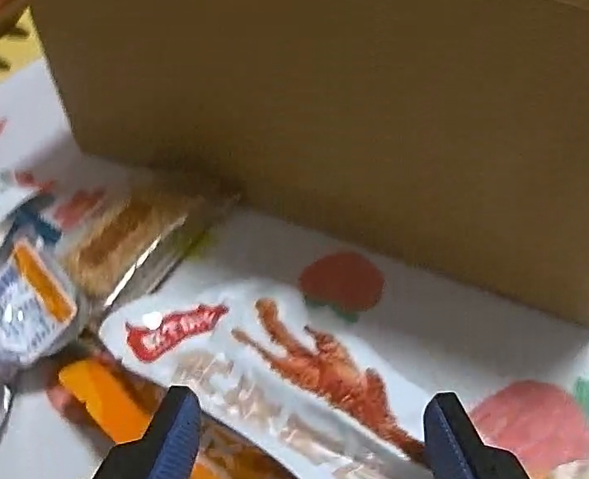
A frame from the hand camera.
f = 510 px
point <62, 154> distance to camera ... 30.4 centimetres
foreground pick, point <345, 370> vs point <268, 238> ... Point <345, 370>
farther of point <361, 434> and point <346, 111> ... Point <346, 111>
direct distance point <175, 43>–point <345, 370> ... 14.1 centimetres
